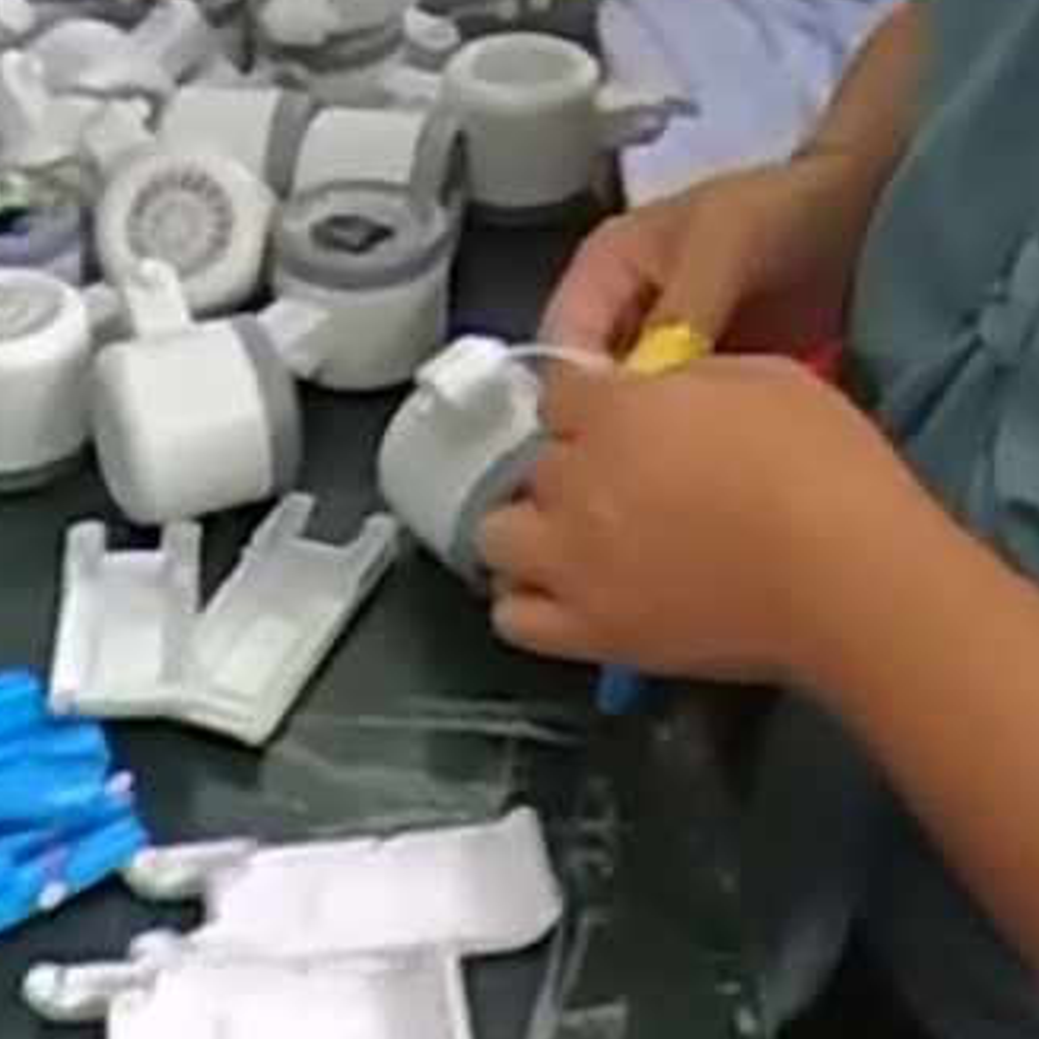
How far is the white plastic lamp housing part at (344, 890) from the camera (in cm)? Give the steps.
Edge pixels: (132, 890), (547, 844)
Physical size ≈ 10.7 cm
Apparent size = √((547 − 132)² + (890 − 844)²) = 418 px
Focal length ≈ 2270 px
Depth = focal length × physical size ÷ apparent size = 2270 × 10.7 ÷ 418 = 58.1 cm
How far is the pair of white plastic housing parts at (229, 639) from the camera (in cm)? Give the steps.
Edge pixels: (62, 552), (399, 552)
Physical size ≈ 9.8 cm
Apparent size = 399 − 62 = 337 px
Depth = focal length × physical size ÷ apparent size = 2270 × 9.8 ÷ 337 = 66.0 cm
